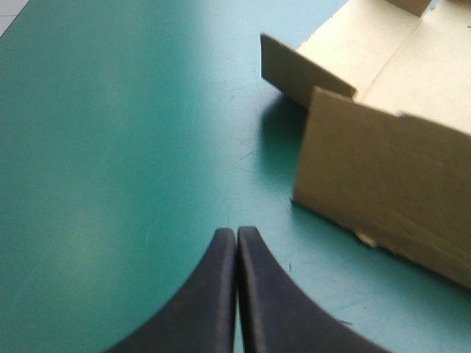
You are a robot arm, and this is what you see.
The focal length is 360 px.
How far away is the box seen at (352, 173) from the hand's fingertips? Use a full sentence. The box lies roughly 6.9 inches from the fingertips.
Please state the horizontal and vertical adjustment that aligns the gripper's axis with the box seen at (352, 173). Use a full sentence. Move the gripper 3.5 inches to the right and 1.3 inches down.
